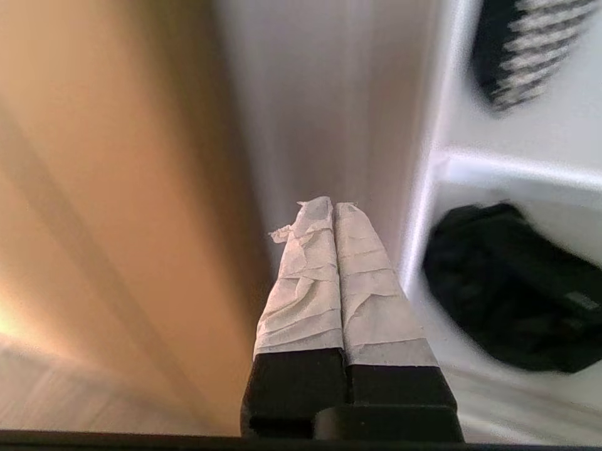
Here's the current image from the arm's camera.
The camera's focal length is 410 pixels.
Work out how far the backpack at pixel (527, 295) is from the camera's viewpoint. Approximately 72.0 cm.
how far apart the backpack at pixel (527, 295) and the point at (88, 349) Somewhere around 78.5 cm.
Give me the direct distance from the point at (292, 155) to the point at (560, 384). The distance is about 63.2 cm.
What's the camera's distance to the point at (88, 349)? I'd say 70.4 cm.
